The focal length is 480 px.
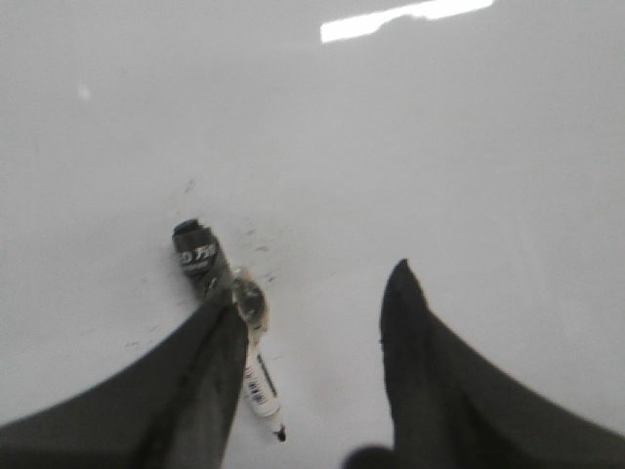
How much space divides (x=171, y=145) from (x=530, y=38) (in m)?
0.19

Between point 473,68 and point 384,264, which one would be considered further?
point 384,264

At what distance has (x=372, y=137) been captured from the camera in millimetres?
256

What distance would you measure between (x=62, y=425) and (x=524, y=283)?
0.27 meters

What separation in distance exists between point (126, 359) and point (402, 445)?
0.22 meters

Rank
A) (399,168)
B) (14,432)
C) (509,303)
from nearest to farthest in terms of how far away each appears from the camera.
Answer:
(14,432)
(399,168)
(509,303)

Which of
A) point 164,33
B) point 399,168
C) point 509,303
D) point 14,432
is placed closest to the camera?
point 14,432

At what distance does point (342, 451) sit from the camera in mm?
308

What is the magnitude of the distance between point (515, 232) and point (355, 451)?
6.70 inches

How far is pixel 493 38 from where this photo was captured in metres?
0.24

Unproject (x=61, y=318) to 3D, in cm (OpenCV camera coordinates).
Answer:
(-14.2, 5.9, 27.2)

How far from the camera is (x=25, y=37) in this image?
0.779 feet

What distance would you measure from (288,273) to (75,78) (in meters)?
0.15

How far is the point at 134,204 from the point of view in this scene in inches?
10.20

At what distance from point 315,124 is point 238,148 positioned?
4.3 cm

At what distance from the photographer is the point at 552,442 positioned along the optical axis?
63 mm

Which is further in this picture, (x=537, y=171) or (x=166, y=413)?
(x=537, y=171)

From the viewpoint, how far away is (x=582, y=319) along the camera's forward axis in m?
0.28

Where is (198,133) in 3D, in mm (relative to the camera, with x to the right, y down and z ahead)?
(-60, -42, 252)

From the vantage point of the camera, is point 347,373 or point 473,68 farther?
point 347,373

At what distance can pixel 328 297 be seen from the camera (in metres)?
0.28

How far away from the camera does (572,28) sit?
0.797 feet

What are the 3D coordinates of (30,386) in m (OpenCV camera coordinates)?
(-0.165, 0.101, 0.282)
